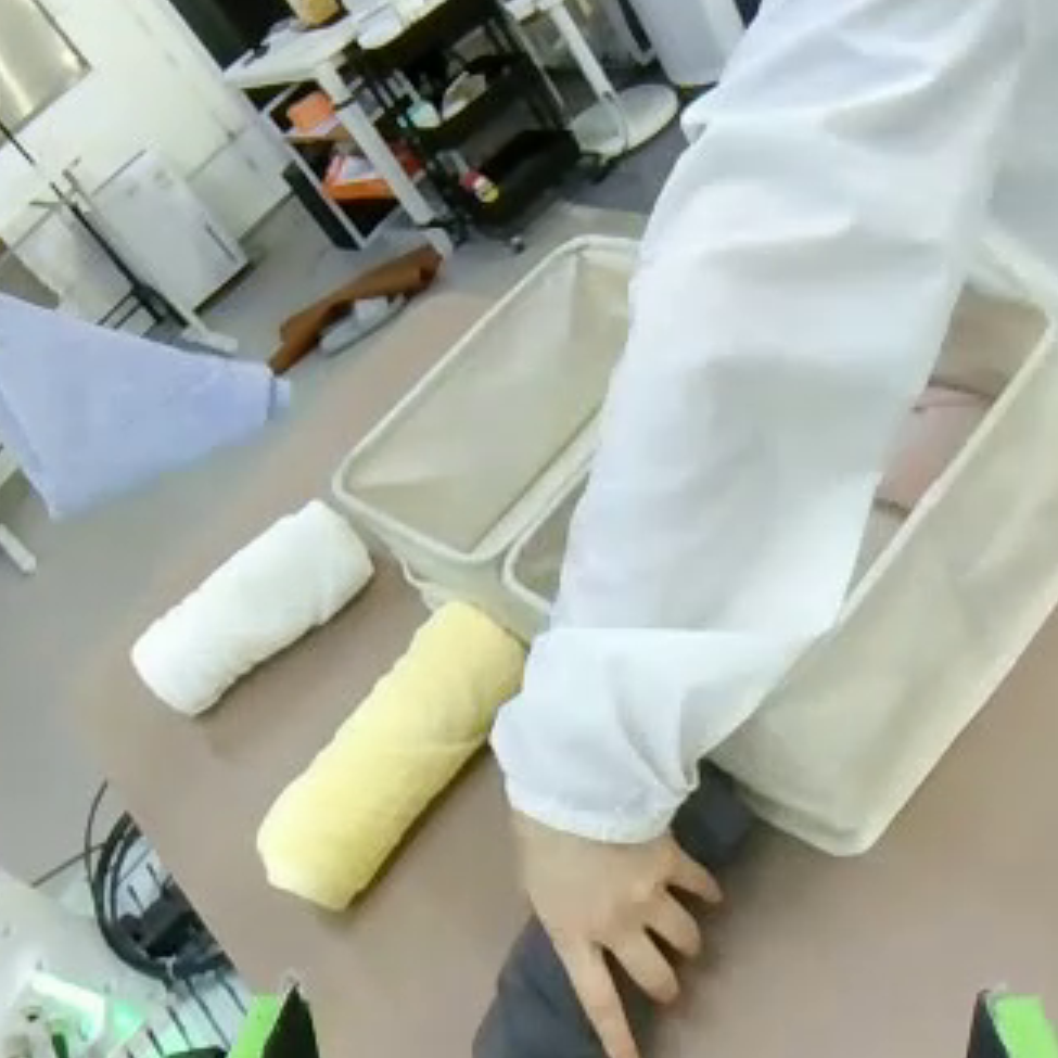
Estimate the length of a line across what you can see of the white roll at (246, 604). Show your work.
Real size ≈ 8.3 cm
Opposite edges: (219, 570), (282, 649)
Size in pixels = √((282 - 219)² + (649 - 570)²) = 101 px
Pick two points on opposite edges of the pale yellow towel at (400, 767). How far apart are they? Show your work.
Real size ≈ 7.3 cm
Opposite edges: (346, 724), (435, 795)
Size in pixels = √((435 - 346)² + (795 - 724)²) = 114 px
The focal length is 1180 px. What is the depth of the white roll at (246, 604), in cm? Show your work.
Distance from the camera = focal length × real size / size in pixels = 1180 × 8.3 / 101 = 97.0 cm
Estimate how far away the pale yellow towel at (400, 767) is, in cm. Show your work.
Distance from the camera = focal length × real size / size in pixels = 1180 × 7.3 / 114 = 75.6 cm
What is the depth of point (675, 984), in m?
0.580
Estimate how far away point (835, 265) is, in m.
0.444
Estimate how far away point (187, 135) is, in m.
3.933
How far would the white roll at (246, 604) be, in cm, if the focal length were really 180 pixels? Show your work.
Distance from the camera = focal length × real size / size in pixels = 180 × 8.3 / 101 = 14.8 cm
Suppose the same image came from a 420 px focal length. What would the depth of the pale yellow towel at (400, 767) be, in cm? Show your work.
Distance from the camera = focal length × real size / size in pixels = 420 × 7.3 / 114 = 26.9 cm
